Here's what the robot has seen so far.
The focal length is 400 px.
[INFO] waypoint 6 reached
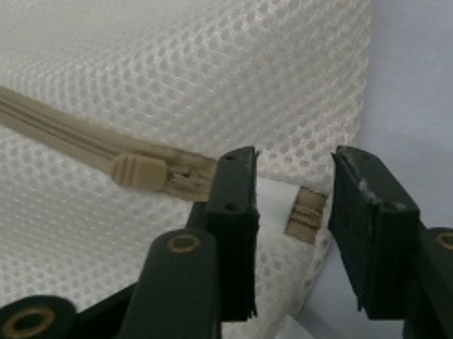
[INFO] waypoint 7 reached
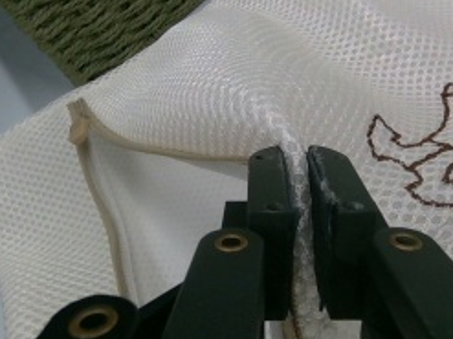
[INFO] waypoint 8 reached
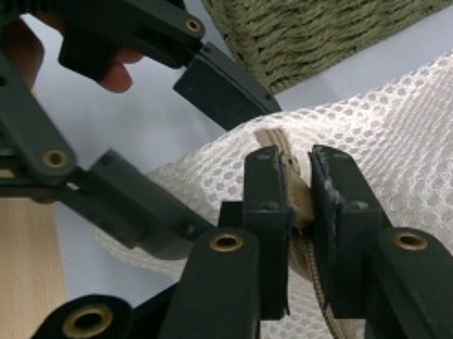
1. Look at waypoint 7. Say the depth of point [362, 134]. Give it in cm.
Approximately 16.8 cm.
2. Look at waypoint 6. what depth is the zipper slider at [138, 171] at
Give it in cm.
11.3 cm or so.
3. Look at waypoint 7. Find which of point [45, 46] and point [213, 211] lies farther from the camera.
I'd go with point [45, 46].
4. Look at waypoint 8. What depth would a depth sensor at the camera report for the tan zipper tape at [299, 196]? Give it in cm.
9.6 cm.
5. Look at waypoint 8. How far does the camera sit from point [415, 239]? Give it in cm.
6.9 cm, roughly.
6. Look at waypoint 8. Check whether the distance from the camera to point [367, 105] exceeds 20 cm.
No.
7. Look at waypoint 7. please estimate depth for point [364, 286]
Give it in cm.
Close to 7.6 cm.
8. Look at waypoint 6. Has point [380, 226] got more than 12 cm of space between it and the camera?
No.
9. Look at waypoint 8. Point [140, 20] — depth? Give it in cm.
Around 14.0 cm.
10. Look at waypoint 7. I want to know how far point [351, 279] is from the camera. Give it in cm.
The camera is 7.7 cm from point [351, 279].
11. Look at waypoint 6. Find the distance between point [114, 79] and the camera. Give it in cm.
Estimated at 12.6 cm.
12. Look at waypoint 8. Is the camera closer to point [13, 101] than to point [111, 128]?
Yes.
